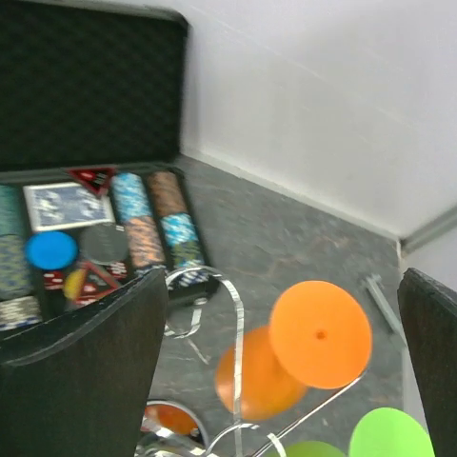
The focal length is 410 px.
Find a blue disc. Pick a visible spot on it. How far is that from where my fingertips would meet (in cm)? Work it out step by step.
Where the fingertips would meet: pixel (283, 276), depth ≈ 15.0 cm
Blue disc: pixel (52, 245), depth ≈ 49.8 cm
Forward = object depth − fingertip depth = 49.8 − 15.0 = 34.8 cm
Right of the fingertips ≈ -28.4 cm
Down from the fingertips ≈ 0.2 cm
Total distance = √(forward² + right² + down²) = √(34.8² + (-28.4)² + 0.2²) = 44.9 cm
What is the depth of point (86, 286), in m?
0.498
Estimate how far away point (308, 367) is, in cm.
26.5
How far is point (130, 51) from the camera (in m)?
0.522
